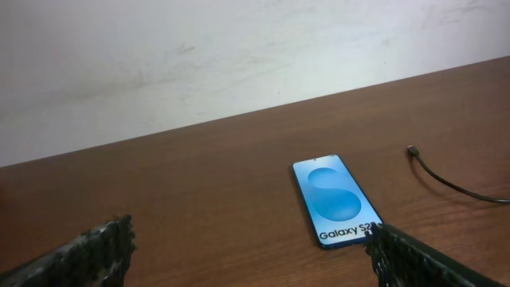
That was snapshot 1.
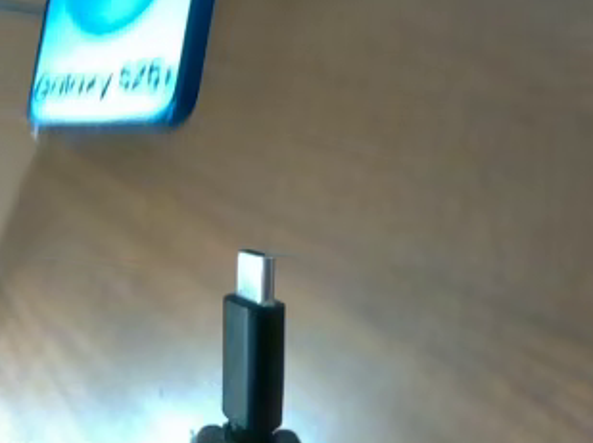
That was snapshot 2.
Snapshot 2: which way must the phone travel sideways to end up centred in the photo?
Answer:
right
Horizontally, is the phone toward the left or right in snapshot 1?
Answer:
right
